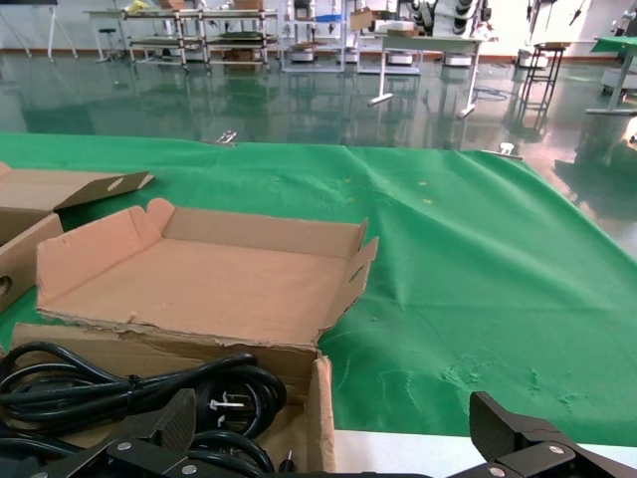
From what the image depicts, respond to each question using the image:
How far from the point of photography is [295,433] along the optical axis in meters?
0.24

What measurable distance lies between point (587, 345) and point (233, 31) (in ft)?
17.10

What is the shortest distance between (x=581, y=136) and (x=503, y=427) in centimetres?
329.6

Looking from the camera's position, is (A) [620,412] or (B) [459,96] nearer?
(A) [620,412]

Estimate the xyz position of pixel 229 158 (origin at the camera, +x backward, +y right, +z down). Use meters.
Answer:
(-0.658, -0.154, -0.138)

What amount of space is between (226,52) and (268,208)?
476.4 cm

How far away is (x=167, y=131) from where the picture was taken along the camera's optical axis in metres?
2.97

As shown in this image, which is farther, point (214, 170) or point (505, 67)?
point (505, 67)

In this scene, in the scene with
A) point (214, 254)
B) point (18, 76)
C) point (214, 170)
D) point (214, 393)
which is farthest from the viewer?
point (18, 76)

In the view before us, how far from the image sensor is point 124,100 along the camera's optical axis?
3.63m

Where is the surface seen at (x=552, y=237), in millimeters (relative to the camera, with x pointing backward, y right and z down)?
(-440, 264, -4)

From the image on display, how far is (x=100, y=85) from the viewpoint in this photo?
4081 mm

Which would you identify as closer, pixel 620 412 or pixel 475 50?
pixel 620 412

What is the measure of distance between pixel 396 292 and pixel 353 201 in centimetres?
19.0

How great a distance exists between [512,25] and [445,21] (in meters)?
1.60

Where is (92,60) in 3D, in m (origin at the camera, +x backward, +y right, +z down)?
(-4.983, -2.952, -2.334)

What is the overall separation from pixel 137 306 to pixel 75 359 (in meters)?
0.06

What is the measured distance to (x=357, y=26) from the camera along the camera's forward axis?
2968mm

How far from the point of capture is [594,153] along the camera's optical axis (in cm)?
252.5

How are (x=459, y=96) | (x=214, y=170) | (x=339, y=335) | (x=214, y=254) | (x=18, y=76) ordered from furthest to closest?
(x=18, y=76) > (x=459, y=96) > (x=214, y=170) > (x=214, y=254) > (x=339, y=335)

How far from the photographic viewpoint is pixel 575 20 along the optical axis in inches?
152.95

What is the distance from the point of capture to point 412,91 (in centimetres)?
368.3

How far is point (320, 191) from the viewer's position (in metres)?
0.55
